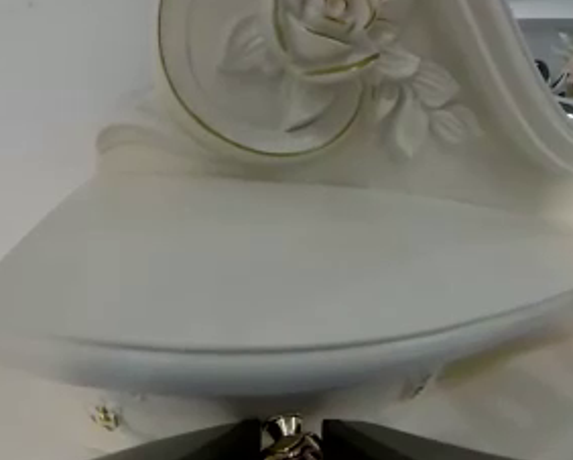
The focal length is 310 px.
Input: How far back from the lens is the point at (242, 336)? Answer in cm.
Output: 6.9
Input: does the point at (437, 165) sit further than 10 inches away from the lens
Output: Nope
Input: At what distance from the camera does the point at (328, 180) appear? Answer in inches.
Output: 7.8
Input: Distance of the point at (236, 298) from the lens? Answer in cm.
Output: 9.4
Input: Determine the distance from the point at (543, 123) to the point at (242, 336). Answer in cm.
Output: 26.6
